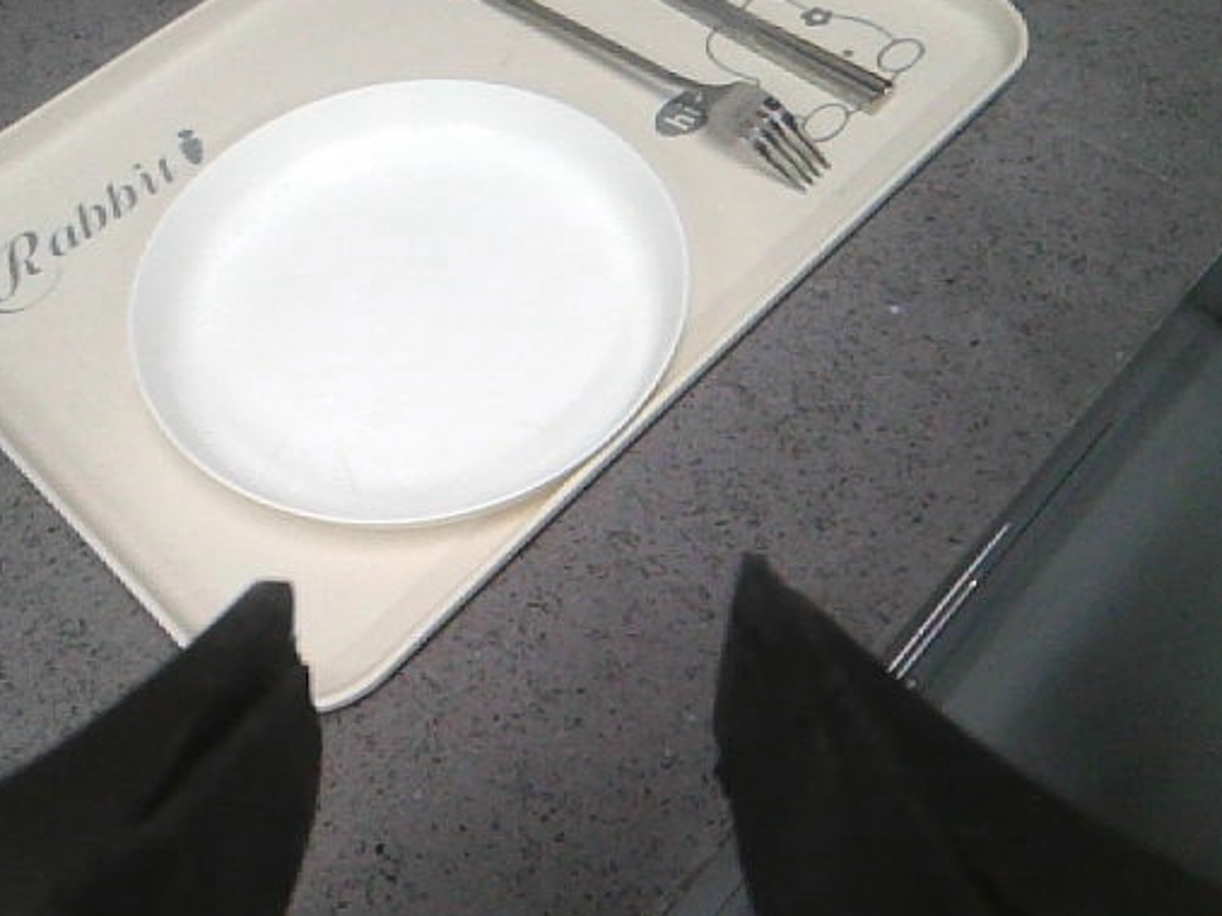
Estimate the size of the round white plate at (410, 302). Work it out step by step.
True span ≈ 18.2 cm
Edge pixels: (131, 302), (685, 302)
Span in the image = 685 - 131 = 554 px
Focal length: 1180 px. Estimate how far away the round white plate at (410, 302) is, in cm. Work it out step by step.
Depth = focal length × true span / span in the image = 1180 × 18.2 / 554 = 38.8 cm
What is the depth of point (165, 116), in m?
0.465
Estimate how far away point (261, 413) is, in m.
0.382
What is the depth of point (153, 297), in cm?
39.5
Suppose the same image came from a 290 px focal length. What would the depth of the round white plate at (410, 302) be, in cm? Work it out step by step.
Depth = focal length × true span / span in the image = 290 × 18.2 / 554 = 9.5 cm
